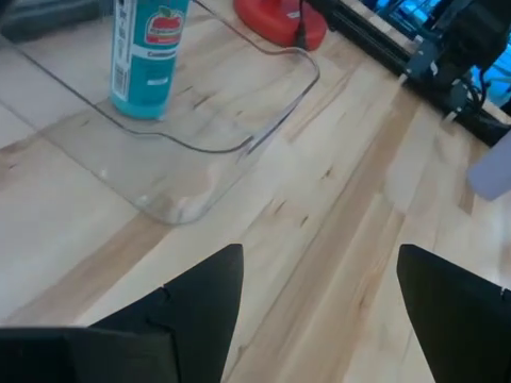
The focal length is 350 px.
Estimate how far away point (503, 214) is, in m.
0.503
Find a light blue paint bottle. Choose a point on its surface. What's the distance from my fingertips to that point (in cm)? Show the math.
Where the fingertips would meet: pixel (329, 255), depth: about 11.0 cm
Light blue paint bottle: pixel (149, 19), depth: about 24.2 cm
Ahead = object depth - fingertip depth = 24.2 - 11.0 = 13.2 cm
Right of the fingertips: about -11.5 cm
Down from the fingertips: about -14.3 cm
Total distance = sqrt(ahead^2 + right^2 + down^2) = sqrt(13.2^2 + (-11.5)^2 + (-14.3)^2) = 22.6 cm
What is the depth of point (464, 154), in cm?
55.5
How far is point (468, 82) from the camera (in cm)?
60.8
